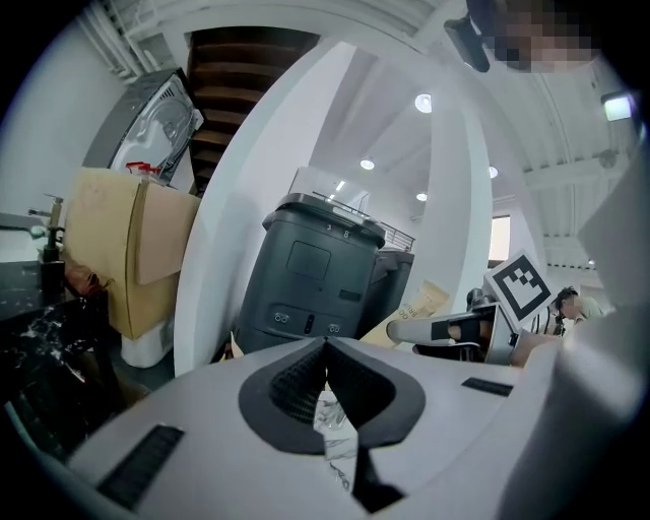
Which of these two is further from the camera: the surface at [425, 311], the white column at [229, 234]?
The white column at [229, 234] is deeper.
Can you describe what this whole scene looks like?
This is a wide fisheye view of an indoor space with white walls, pale columns and ceiling lights, with a gripper's dark jaws in the foreground. A large dark grey lidded bin stands in the middle, with a cardboard box and a black marbled surface to the left. On the right there is a black-and-white square marker, and a person is partly visible in the background.
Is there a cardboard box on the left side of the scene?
Yes, there is a tan cardboard box on the left.
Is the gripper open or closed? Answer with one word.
Open
